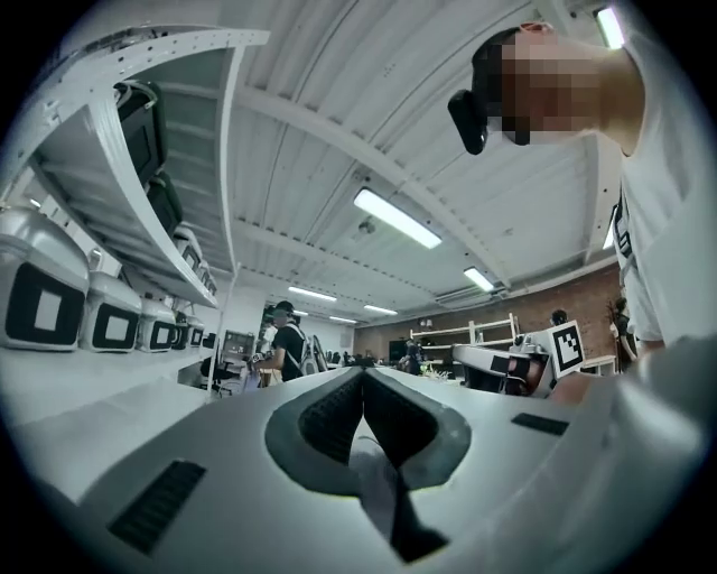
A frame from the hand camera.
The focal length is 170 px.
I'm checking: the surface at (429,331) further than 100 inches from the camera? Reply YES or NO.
YES

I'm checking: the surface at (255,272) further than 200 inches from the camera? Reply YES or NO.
NO

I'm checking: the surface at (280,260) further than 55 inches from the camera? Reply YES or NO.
YES

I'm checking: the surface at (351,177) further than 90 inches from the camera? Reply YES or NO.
NO

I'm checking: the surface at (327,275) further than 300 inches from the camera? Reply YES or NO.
NO

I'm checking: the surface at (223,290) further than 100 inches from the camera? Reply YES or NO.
YES

